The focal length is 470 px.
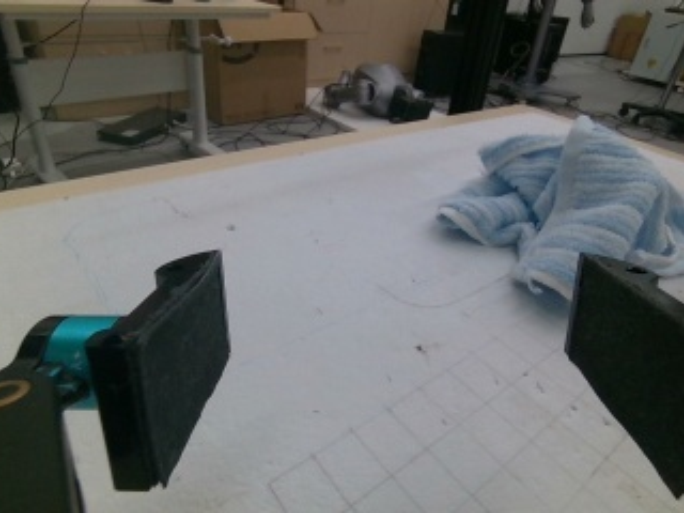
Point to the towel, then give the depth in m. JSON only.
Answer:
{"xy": [595, 204], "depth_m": 0.281}

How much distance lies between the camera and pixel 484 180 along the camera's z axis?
37.1cm

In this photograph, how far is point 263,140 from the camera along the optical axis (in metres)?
2.224

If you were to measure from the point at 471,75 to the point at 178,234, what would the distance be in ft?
4.864

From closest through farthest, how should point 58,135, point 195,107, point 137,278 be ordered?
1. point 137,278
2. point 195,107
3. point 58,135

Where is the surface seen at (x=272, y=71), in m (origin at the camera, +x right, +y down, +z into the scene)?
(-0.354, -0.943, 2.371)

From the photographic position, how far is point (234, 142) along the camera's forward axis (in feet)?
7.125

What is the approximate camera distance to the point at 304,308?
253 millimetres

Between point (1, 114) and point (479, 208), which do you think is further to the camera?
point (1, 114)

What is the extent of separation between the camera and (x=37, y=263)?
26.7cm

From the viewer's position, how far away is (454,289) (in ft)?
0.917

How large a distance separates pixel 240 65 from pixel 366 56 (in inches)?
40.76

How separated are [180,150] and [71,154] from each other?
1.392ft

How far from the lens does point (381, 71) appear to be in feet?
8.409

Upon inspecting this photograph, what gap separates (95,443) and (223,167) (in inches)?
10.52

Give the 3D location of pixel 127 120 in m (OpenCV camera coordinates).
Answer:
(-0.995, -0.629, 2.164)

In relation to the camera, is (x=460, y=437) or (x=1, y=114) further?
(x=1, y=114)

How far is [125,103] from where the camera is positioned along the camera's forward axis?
2.232 m
